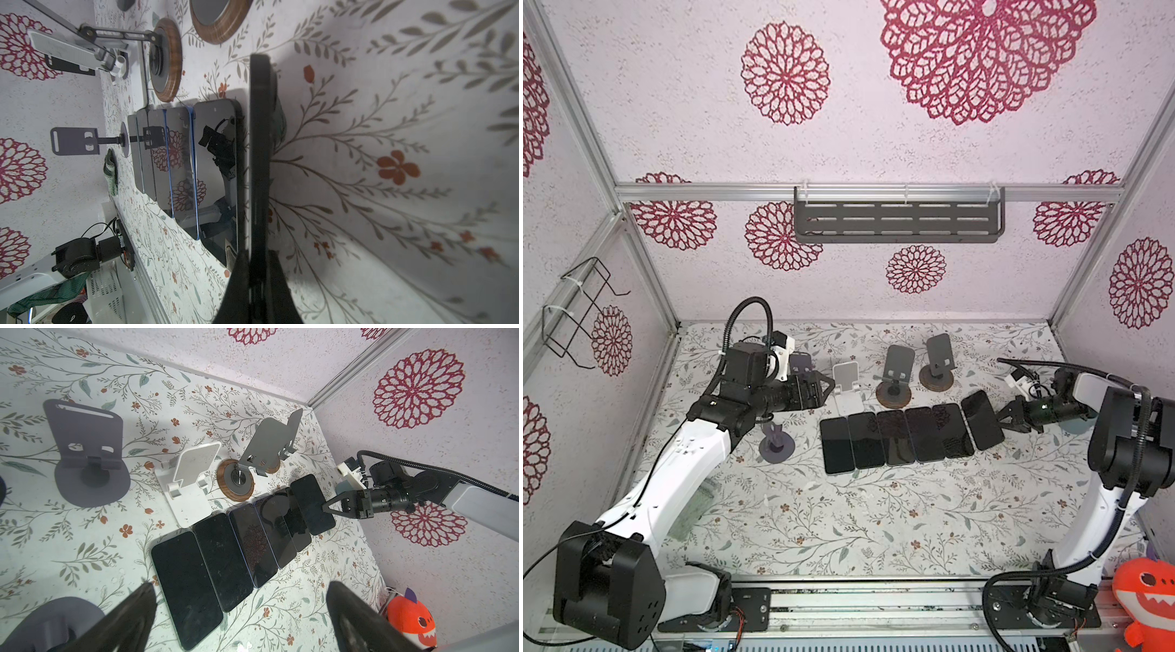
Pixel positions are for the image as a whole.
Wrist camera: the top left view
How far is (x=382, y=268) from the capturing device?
0.292 ft

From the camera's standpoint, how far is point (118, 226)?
62.3 centimetres

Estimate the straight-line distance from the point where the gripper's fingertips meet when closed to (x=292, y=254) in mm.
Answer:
43

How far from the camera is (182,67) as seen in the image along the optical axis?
0.210 m

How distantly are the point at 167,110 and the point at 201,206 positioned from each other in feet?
0.402

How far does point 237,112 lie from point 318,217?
0.293 feet

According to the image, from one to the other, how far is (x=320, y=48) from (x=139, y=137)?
344 millimetres

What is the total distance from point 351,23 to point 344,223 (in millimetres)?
96

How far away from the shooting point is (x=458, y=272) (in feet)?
0.232

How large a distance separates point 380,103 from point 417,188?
0.038 meters

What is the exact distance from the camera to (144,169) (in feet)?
1.094

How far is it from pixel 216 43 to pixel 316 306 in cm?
20.4

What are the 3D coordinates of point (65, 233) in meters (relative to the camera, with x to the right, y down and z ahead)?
(-0.774, 0.289, 0.725)

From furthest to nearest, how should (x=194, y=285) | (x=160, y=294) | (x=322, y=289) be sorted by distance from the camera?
(x=160, y=294)
(x=194, y=285)
(x=322, y=289)

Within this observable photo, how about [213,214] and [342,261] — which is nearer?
[342,261]

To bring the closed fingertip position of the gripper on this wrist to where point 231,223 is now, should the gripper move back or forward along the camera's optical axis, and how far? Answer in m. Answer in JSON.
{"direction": "forward", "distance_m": 0.065}

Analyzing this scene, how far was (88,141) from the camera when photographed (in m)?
0.420

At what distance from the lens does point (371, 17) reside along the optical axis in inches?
3.21

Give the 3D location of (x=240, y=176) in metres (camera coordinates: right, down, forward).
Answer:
(-0.015, 0.015, 0.150)

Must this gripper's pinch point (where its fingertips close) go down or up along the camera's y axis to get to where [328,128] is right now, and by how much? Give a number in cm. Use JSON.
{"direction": "up", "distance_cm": 6.5}

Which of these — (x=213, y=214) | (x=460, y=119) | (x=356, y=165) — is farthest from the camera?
(x=213, y=214)

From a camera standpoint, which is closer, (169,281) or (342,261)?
(342,261)

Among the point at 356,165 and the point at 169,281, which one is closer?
the point at 356,165

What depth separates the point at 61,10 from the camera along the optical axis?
0.593 m

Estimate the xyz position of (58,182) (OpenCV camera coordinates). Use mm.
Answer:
(-750, 90, 678)

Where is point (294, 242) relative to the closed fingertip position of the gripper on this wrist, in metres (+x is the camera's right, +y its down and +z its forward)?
(0.026, 0.004, 0.030)

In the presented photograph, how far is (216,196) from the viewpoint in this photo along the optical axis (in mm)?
172
